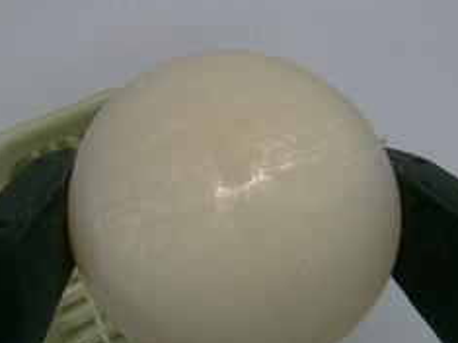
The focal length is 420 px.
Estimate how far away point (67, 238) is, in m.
0.083
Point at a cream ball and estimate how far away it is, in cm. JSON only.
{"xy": [234, 213], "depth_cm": 6.9}
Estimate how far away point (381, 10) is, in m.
0.262
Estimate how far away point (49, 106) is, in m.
0.232
